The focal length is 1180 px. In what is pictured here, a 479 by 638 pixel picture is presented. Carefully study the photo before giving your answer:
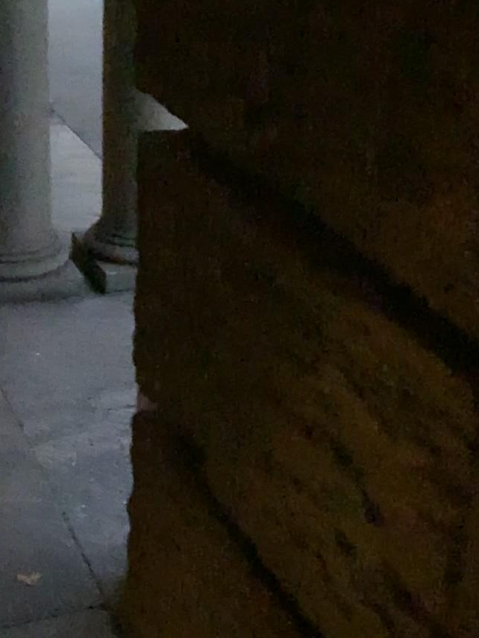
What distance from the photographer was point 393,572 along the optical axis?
1.25 m

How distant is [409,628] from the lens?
1222 millimetres

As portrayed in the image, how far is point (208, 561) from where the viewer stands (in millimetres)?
1764

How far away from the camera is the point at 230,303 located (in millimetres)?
1595

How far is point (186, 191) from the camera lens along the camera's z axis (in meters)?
1.71

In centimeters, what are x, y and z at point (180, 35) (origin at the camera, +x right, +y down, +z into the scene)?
(-8, -38, 161)

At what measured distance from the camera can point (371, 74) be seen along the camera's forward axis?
1172 millimetres

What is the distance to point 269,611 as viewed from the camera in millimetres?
1575

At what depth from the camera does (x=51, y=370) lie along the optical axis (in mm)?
4699

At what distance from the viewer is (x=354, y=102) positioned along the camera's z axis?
121 cm

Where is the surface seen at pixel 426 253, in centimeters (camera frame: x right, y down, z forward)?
(17, -6, 111)
